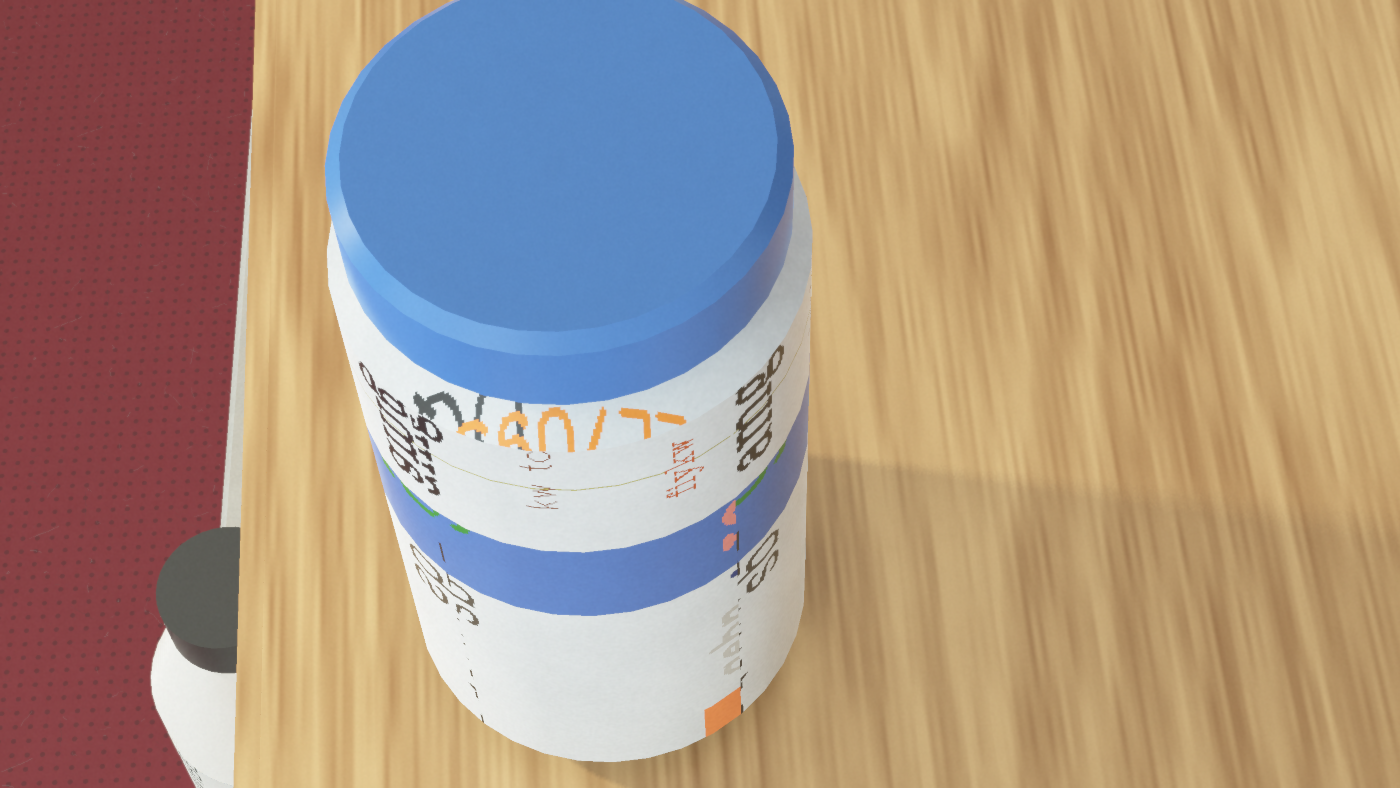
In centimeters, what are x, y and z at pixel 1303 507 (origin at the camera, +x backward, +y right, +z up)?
(-41.3, 9.8, -1.8)

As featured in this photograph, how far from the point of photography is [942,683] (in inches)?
15.67

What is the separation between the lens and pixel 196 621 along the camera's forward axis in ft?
1.82

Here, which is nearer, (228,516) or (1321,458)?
(1321,458)

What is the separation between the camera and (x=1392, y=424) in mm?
420

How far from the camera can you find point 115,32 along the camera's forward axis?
6.475 feet

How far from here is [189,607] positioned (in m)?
0.56

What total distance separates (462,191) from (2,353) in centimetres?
159.4

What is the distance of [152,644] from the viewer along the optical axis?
1.70 m

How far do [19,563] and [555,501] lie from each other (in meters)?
1.49

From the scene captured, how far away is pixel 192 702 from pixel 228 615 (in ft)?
0.10

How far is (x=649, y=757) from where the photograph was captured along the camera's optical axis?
386mm

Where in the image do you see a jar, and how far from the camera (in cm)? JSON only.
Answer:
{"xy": [582, 359], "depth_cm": 29.2}

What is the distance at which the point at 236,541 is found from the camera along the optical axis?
565 millimetres

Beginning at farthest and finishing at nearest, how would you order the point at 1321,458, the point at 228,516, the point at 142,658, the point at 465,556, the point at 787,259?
the point at 142,658, the point at 228,516, the point at 1321,458, the point at 465,556, the point at 787,259

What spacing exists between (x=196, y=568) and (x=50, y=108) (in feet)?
4.76

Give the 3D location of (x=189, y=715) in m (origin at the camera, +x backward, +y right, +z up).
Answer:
(-0.579, -0.116, -0.073)

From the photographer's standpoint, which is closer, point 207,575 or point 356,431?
point 356,431
